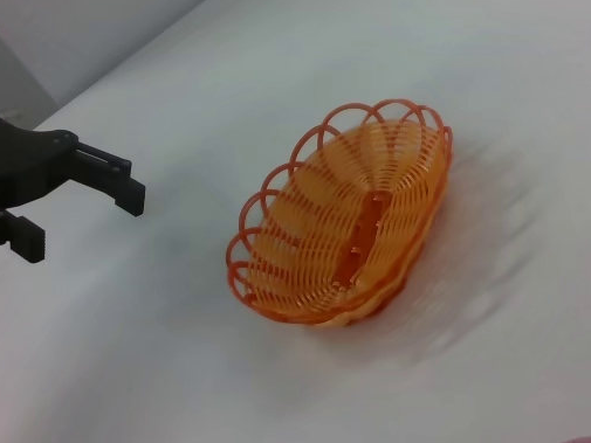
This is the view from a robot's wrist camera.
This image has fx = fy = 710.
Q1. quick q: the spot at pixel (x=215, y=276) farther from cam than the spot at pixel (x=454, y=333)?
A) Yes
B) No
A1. A

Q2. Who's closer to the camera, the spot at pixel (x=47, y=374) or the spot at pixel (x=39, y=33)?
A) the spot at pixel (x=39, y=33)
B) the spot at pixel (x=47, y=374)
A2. B

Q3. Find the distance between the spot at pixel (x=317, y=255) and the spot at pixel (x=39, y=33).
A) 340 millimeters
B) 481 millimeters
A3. B

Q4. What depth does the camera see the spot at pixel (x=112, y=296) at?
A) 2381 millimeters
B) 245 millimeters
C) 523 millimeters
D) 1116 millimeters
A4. C

